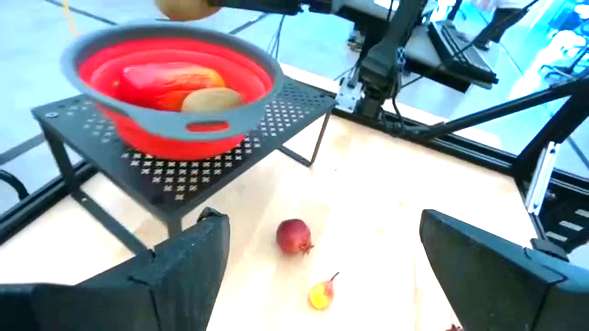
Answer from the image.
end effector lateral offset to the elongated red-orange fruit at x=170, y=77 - left 14.2 centimetres
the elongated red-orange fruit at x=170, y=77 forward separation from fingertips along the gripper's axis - 22.5 centimetres
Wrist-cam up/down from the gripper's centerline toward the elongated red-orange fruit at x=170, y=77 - up
